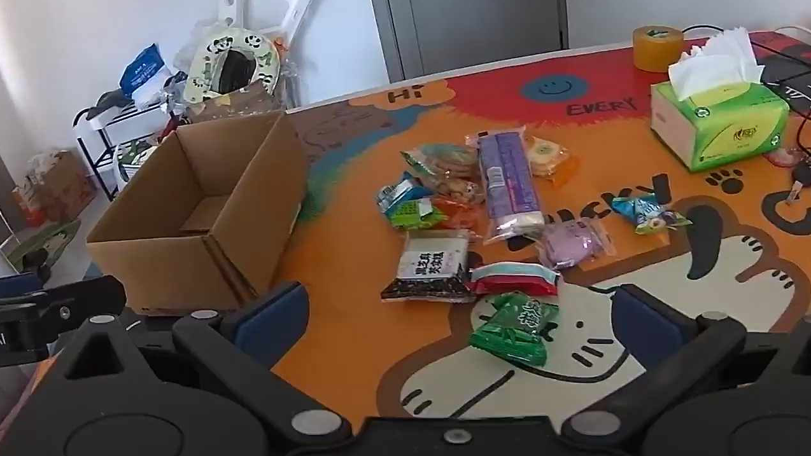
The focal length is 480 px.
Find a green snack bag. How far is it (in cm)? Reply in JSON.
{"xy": [512, 334], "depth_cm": 28.8}
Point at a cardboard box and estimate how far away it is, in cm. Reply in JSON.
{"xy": [165, 257], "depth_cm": 31.0}
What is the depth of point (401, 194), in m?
0.436
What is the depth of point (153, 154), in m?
0.431
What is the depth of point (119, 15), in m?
1.704
